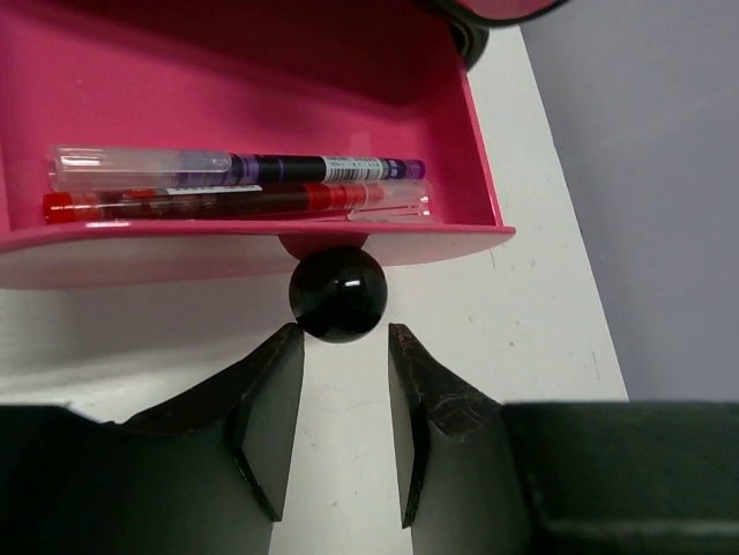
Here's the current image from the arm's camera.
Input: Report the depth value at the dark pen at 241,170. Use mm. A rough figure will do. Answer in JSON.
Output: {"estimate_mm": 136}
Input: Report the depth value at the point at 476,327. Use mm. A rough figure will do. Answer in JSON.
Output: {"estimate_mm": 335}
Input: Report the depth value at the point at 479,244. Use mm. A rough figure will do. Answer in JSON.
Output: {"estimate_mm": 185}
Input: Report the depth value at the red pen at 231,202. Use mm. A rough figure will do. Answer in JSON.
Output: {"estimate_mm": 134}
